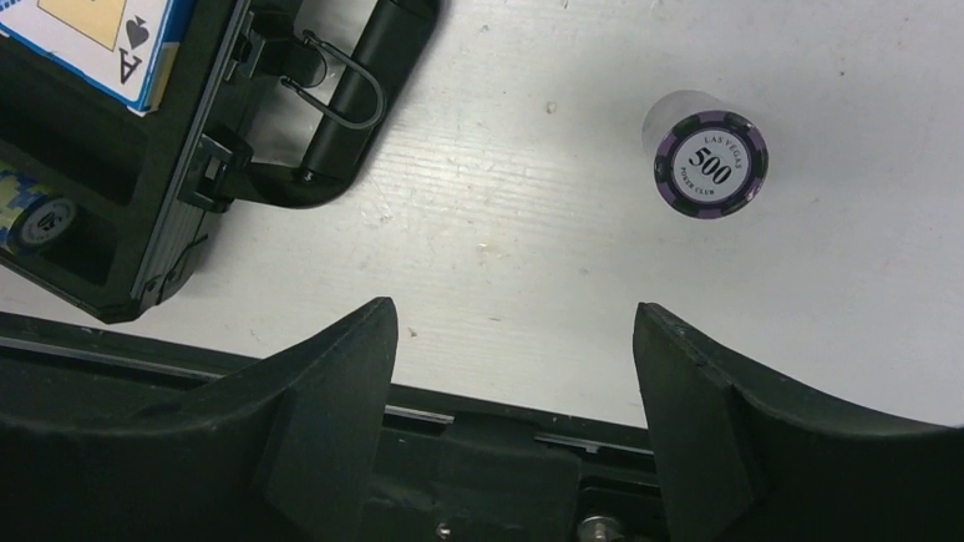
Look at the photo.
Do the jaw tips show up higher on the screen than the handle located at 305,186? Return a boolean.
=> False
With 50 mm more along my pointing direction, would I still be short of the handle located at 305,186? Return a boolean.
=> True
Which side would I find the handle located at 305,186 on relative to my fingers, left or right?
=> Left
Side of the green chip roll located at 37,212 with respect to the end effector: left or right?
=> Left
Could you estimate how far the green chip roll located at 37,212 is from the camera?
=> 243 mm
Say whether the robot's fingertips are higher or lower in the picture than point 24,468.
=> Higher
